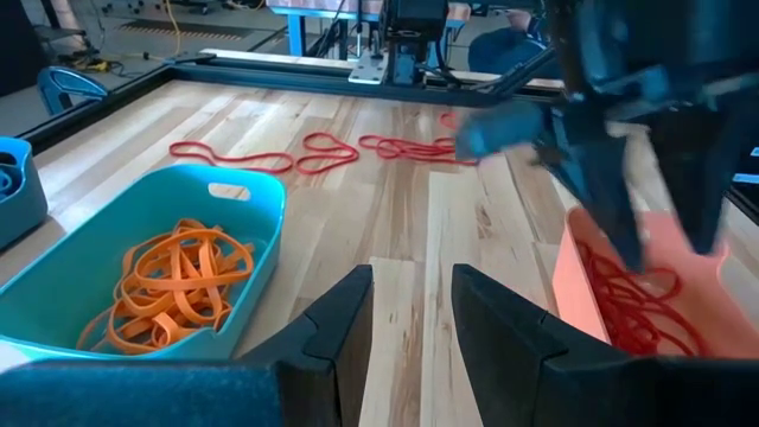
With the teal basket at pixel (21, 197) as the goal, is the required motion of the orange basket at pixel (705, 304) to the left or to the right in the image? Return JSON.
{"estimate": "left"}
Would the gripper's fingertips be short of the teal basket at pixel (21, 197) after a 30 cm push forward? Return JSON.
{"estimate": false}
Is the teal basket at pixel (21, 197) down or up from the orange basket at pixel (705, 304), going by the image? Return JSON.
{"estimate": "up"}
